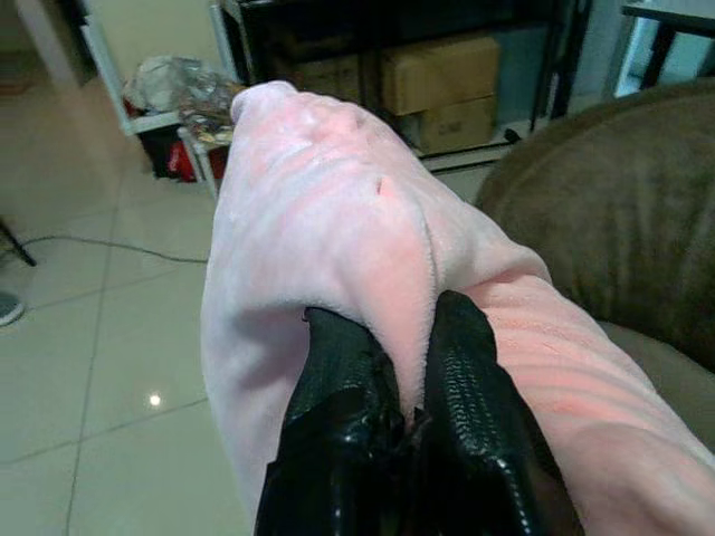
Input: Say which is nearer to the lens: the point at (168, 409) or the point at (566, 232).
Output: the point at (566, 232)
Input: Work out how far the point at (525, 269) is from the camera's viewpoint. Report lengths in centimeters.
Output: 15.1 cm
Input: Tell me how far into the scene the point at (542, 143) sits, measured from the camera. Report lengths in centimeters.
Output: 63.5 cm
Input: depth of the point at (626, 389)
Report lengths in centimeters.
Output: 11.0 cm
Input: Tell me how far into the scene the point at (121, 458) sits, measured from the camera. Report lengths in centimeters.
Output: 99.0 cm
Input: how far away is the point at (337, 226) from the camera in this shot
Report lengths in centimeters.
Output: 9.1 cm
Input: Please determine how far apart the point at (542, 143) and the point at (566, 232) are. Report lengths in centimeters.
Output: 13.0 cm
